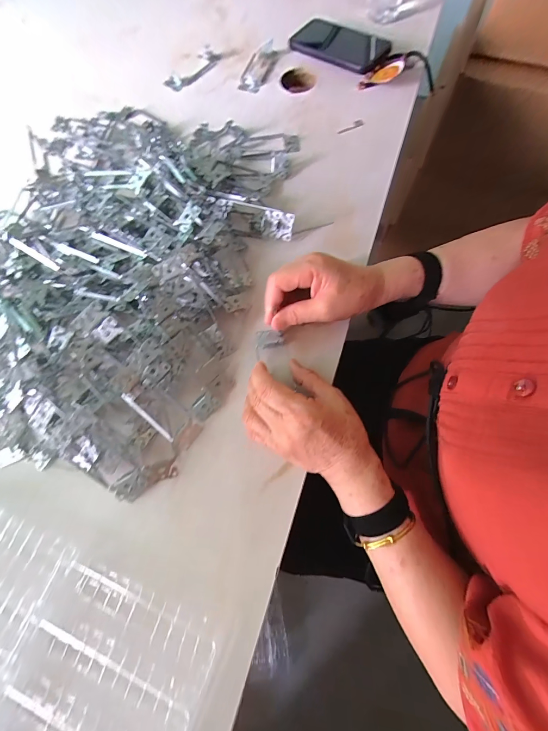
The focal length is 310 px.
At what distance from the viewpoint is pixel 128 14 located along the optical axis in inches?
21.16

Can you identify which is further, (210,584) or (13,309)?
(13,309)

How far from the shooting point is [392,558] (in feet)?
0.944

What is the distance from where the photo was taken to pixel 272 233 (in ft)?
1.387

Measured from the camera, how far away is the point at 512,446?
204mm

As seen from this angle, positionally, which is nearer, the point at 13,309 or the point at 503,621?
the point at 503,621

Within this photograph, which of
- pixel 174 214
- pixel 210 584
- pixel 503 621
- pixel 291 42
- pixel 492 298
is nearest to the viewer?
pixel 503 621

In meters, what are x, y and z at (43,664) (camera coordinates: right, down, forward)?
(-0.217, 0.280, 0.294)

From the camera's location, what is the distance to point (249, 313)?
1.318 feet

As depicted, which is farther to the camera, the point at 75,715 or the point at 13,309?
the point at 13,309

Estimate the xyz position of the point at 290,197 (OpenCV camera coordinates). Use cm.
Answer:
(2.3, -24.1, 45.0)

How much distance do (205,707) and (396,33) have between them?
0.969m

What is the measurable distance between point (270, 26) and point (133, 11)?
0.321 m

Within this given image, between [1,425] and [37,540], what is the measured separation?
13.8cm

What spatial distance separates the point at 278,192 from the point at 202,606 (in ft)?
1.663

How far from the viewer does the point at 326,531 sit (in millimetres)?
522

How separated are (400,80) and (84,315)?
1.904ft

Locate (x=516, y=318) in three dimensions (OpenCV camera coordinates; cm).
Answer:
(18.3, -3.5, 23.6)

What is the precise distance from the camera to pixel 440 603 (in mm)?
266

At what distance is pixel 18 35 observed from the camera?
0.599m

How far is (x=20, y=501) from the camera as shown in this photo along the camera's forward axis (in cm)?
33.9

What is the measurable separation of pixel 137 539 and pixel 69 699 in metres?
0.135

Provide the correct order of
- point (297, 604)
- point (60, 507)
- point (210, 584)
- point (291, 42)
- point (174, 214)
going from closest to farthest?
point (210, 584), point (60, 507), point (174, 214), point (291, 42), point (297, 604)
